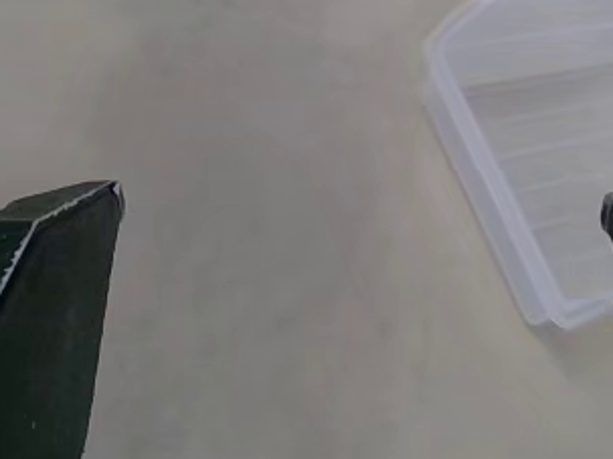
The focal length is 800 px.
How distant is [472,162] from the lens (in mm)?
239

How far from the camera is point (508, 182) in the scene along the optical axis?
10.02 inches

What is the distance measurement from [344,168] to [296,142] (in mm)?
16

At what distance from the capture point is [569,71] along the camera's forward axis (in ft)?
0.931

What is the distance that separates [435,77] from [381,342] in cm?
8.8

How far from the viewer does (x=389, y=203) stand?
23.5 centimetres

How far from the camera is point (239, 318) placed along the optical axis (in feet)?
0.680

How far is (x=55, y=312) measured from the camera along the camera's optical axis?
0.263ft

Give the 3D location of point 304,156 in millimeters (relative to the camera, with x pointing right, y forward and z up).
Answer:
(-1, 234, 22)

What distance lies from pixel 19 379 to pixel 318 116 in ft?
0.588

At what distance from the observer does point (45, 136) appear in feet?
0.700

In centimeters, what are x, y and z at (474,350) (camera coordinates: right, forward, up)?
(4.5, 22.0, -3.2)

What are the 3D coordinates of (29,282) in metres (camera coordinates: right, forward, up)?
(-0.025, 0.073, -0.005)

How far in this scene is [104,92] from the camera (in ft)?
0.737

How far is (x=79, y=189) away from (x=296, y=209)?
0.132 m

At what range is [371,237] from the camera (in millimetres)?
228

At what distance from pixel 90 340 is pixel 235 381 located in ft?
0.359

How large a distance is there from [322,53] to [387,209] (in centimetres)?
5.7
